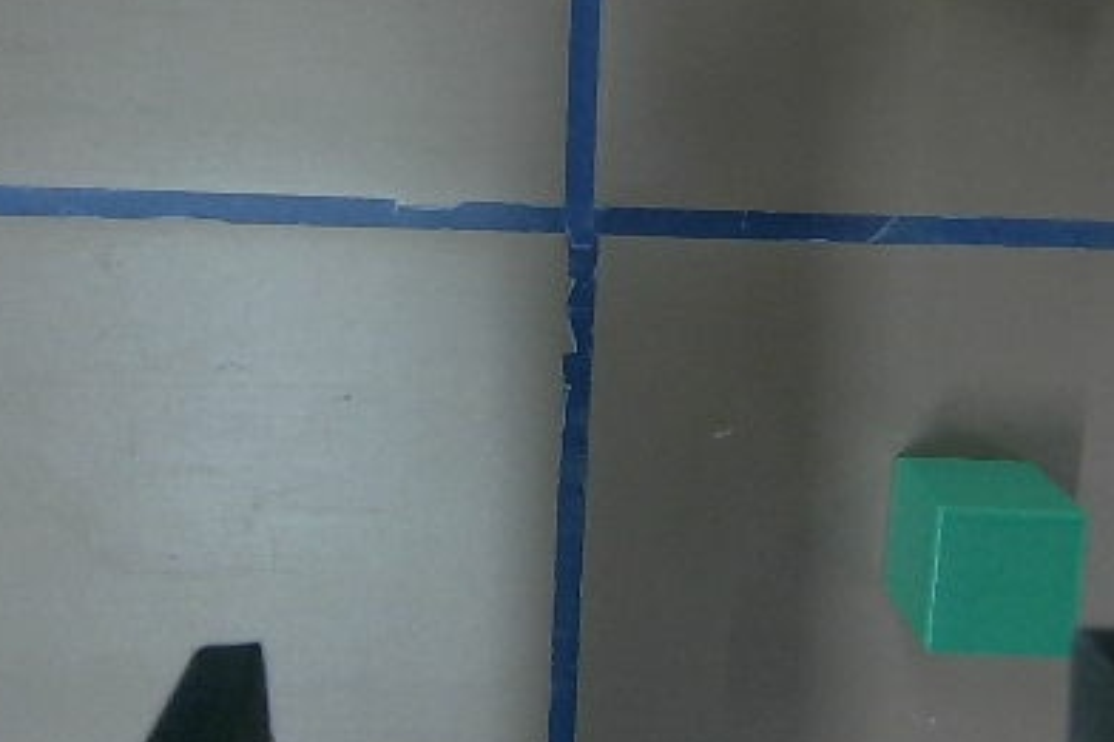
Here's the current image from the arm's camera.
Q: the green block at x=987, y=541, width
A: Approximately 6.4 centimetres.
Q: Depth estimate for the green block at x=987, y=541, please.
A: Approximately 41.6 centimetres.
